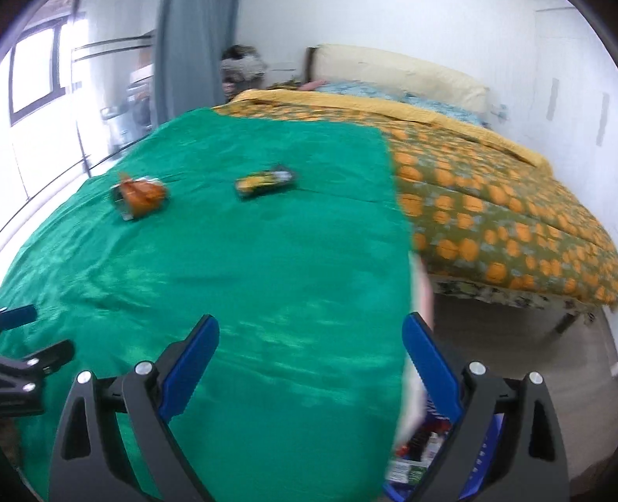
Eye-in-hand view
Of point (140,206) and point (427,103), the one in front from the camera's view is point (140,206).
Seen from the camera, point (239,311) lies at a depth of 0.178 m.
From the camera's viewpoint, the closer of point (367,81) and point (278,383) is point (278,383).
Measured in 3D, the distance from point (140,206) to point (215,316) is 0.205 m.
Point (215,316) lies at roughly 0.172 m from the camera.
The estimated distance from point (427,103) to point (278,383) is 2.247 m.
